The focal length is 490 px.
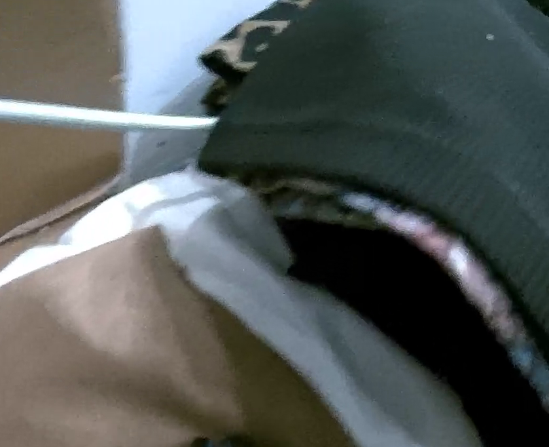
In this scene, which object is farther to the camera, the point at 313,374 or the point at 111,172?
the point at 111,172

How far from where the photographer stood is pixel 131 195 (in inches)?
7.95

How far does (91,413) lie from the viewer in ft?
0.43

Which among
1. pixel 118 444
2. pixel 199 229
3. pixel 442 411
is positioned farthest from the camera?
pixel 199 229

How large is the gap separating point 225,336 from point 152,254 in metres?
0.04

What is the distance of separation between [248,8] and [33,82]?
0.432 ft

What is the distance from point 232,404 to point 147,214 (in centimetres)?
8.8

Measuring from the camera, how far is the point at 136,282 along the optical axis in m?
0.17

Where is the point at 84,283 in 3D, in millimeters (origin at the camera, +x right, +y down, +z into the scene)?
(-67, 20, 161)

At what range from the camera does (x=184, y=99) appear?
0.815 feet

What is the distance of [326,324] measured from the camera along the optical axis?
0.17 meters

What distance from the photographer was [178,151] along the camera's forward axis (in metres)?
0.23

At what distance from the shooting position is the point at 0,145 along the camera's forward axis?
169mm

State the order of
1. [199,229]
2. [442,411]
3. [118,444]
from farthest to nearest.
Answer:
[199,229] > [442,411] > [118,444]

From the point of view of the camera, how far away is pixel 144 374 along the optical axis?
142 mm

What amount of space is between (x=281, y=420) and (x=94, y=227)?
10.7 cm

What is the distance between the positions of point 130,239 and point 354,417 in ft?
0.34

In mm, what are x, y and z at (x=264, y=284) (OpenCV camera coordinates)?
(-4, 22, 173)

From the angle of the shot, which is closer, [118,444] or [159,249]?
[118,444]

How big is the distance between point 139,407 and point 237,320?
4.5 cm

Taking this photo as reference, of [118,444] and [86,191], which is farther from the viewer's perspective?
[86,191]

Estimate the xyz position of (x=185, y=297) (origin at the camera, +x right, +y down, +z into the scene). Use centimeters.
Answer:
(-3.1, 2.5, 16.4)

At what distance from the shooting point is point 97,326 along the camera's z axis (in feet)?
0.49
